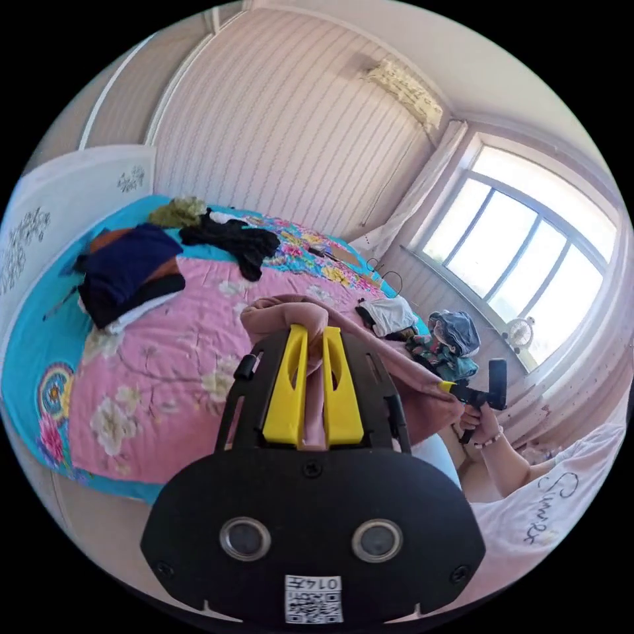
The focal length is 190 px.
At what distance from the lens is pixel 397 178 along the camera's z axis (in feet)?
5.325

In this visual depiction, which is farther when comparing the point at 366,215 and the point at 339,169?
the point at 366,215

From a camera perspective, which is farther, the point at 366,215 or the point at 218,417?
the point at 366,215

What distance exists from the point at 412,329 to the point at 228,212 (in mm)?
1602

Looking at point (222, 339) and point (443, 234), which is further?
point (443, 234)

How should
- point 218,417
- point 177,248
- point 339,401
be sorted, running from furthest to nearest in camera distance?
point 177,248 → point 218,417 → point 339,401

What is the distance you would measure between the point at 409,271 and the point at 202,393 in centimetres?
213.4

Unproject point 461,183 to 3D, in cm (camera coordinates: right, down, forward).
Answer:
(154.9, -154.5, 132.9)

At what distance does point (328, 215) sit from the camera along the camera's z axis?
1.804 metres

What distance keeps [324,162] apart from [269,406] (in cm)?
202.2

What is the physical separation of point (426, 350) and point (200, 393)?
87.9 centimetres

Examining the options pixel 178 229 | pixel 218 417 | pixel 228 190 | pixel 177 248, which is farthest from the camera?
pixel 228 190

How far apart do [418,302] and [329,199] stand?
141.8cm

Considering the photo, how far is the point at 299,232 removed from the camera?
152.6 cm

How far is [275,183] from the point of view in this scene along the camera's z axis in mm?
1406

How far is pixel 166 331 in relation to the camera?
1.307 feet

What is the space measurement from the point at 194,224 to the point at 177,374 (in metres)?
0.928

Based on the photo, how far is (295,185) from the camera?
1471 mm

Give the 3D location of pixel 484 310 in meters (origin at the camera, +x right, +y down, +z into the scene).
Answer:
(1.558, -0.127, 1.359)

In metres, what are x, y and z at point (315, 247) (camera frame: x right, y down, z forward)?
(-0.036, -0.546, 1.273)

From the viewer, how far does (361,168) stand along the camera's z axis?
4.862 ft

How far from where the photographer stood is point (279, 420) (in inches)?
2.56

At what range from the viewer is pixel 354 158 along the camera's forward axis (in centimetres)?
138.4
